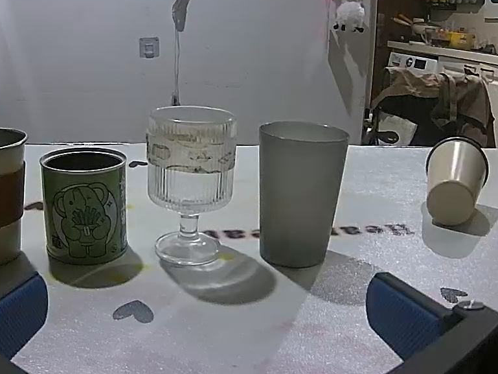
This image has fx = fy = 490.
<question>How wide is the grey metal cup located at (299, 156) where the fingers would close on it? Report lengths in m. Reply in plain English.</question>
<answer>Edge to edge, the grey metal cup located at (299, 156) spans 0.06 meters.</answer>
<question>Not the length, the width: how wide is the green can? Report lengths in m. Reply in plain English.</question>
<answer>The true width of the green can is 0.07 meters.</answer>
